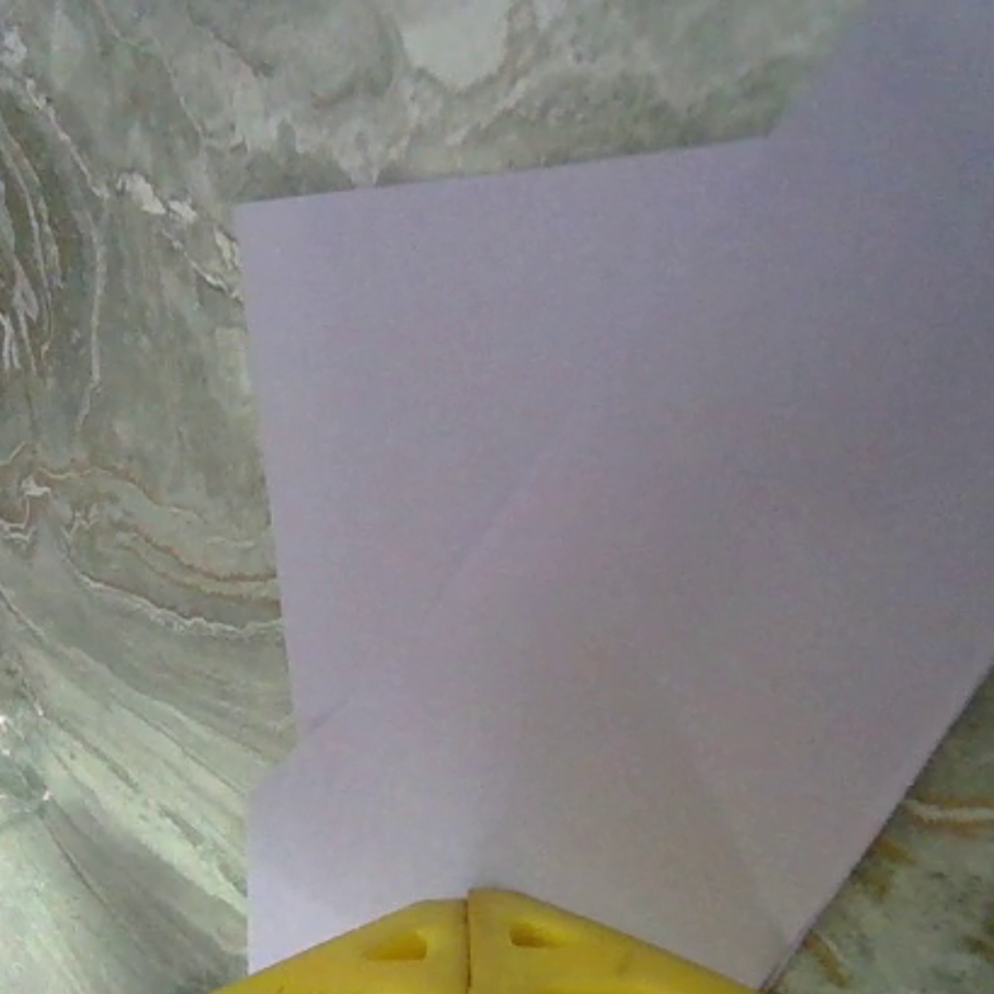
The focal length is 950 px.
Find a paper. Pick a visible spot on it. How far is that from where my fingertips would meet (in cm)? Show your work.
Where the fingertips would meet: at (472, 941), depth ≈ 9.3 cm
Paper: at (876, 381), depth ≈ 5.3 cm
Forward = object depth − fingertip depth = 5.3 − 9.3 = -4.0 cm
Right of the fingertips ≈ 2.2 cm
Down from the fingertips ≈ -4.7 cm
Straight-line distance = √(forward² + right² + down²) = √((-4.0)² + 2.2² + (-4.7)²) = 6.6 cm
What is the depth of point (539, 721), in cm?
8.1
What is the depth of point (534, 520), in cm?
7.5
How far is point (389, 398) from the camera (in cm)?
8.3
